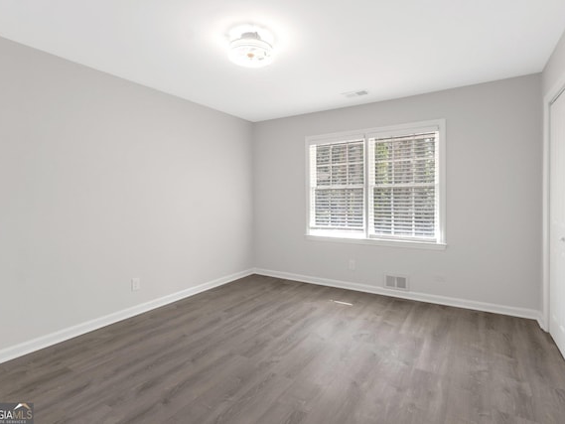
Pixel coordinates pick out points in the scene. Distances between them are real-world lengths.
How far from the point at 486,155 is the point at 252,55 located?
2859 mm

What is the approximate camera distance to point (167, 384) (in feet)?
7.44

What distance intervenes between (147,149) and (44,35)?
4.61 ft

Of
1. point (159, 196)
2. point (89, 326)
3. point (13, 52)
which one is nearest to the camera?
point (13, 52)

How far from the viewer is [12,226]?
8.78ft

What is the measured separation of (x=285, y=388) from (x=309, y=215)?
3.00 m

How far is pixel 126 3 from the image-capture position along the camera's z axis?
2149mm

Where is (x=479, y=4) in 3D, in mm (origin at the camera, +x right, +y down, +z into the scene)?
(1376, -1451, 2134)

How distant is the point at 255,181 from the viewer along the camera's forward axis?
5439 mm

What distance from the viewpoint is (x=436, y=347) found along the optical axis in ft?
9.07

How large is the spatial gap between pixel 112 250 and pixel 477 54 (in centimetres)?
418

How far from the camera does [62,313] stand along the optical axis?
300cm

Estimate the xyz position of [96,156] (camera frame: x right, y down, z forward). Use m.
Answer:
(-1.93, -0.58, 3.26)

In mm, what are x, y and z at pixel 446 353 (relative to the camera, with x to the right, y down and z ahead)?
(1423, 1222, 2654)

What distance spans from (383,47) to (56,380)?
3782mm

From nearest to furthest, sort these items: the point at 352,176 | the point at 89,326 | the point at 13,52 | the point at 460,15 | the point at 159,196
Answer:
the point at 460,15, the point at 13,52, the point at 89,326, the point at 159,196, the point at 352,176

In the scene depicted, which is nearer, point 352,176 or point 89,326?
point 89,326

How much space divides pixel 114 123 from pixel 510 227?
4.55m

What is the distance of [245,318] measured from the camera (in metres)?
3.51

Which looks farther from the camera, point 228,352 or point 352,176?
point 352,176

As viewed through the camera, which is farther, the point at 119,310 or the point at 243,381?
the point at 119,310

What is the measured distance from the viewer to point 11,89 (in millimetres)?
2658

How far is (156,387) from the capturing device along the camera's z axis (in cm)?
223
